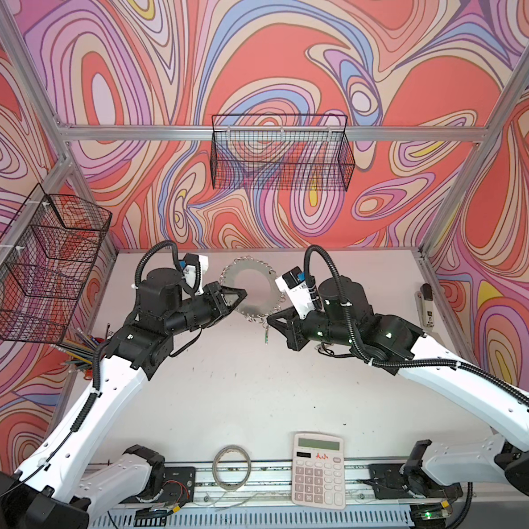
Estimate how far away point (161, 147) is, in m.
0.980
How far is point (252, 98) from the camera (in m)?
0.885
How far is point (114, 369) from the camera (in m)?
0.479
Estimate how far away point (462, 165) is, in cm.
103.0
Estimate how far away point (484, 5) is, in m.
0.742
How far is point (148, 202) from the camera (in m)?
1.117
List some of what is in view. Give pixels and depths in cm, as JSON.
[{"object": "red cup with pens", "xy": [84, 350], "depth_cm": 85.2}, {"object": "clear tape roll", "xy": [222, 485], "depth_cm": 73.0}, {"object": "white stapler", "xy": [427, 306], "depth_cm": 103.8}, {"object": "white desk calculator", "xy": [318, 478], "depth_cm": 74.0}]
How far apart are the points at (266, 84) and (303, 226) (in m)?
0.494
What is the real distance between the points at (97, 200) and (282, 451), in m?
0.964
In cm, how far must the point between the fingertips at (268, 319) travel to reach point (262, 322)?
1.4
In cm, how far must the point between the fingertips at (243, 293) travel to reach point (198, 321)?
13.0
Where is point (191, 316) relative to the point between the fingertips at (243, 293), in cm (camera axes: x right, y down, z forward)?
-9.1, 3.9, -10.5
